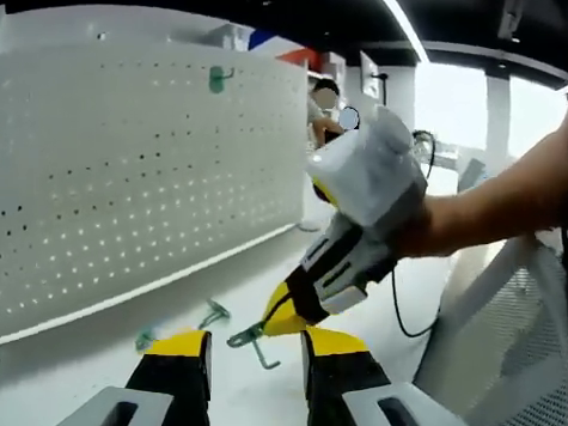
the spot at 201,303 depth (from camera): 0.336 meters.
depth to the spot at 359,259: 0.175 meters.
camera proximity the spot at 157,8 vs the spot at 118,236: The spot at 118,236.
